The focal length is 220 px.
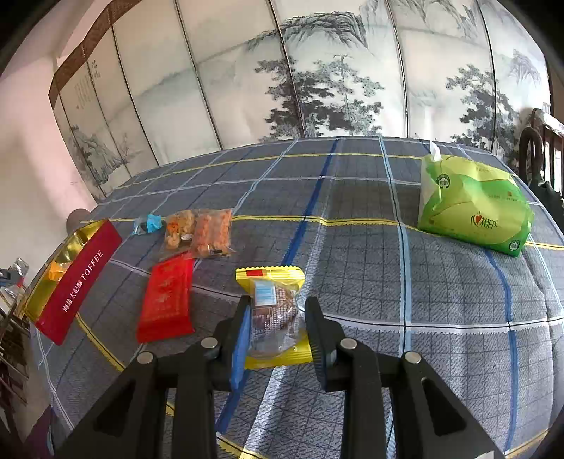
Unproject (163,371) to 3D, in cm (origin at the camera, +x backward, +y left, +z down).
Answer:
(-6.3, 4.3, 4.8)

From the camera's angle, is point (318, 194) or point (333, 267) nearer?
point (333, 267)

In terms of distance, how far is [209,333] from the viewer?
0.152m

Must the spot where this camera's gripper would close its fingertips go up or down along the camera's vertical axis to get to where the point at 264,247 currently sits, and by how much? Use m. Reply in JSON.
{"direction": "up", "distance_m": 0.033}

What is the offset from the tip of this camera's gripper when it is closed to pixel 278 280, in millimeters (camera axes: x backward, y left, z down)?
(3, 1, -15)

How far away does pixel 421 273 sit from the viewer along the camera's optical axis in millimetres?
145

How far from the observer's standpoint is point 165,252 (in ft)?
0.821

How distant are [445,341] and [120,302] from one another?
0.315 m

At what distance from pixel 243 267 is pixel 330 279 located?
0.081 metres

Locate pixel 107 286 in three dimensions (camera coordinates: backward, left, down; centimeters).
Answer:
(-22.9, 23.7, 5.8)

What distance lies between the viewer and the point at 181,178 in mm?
484

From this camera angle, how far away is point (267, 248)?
0.212 metres

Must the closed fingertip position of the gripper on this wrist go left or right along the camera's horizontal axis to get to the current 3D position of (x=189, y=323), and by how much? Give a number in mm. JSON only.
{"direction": "left", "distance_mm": 72}

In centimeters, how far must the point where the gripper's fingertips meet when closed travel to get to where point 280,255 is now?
7.4

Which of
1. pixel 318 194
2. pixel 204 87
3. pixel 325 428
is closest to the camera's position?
pixel 325 428

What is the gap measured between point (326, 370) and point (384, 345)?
72mm

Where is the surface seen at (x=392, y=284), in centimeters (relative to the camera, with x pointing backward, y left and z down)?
(-14.8, -8.8, 3.0)

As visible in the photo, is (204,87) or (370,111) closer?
(370,111)

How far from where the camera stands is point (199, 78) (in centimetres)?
81.4

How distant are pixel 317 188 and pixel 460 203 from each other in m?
0.185

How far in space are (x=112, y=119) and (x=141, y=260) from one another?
5.306ft

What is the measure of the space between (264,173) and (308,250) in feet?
0.712

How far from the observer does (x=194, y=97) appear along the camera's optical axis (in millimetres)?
897

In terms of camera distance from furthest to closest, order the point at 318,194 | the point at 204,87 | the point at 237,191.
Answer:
the point at 204,87
the point at 237,191
the point at 318,194

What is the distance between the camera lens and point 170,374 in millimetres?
62

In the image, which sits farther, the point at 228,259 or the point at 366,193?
the point at 366,193

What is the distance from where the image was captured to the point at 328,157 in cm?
36.6
